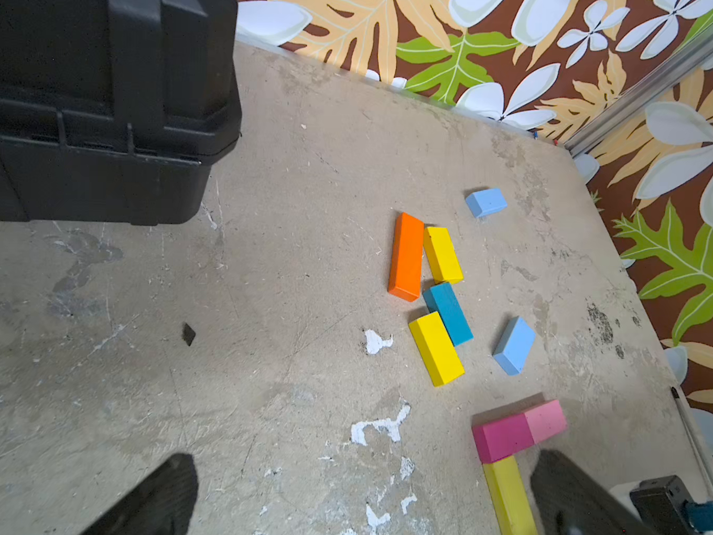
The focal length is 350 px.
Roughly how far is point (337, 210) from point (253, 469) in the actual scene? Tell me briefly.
I get 22.3 cm.
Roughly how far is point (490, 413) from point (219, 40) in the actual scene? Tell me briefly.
I get 35.1 cm.
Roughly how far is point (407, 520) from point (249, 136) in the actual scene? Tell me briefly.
I get 34.1 cm.
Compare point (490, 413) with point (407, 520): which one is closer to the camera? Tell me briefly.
Point (407, 520) is closer.
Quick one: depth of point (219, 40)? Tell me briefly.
Close to 16.4 cm.
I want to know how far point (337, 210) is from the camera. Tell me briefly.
Close to 35.8 cm.
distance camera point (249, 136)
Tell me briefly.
Looks like 34.7 cm.
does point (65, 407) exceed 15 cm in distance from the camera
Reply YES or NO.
YES.
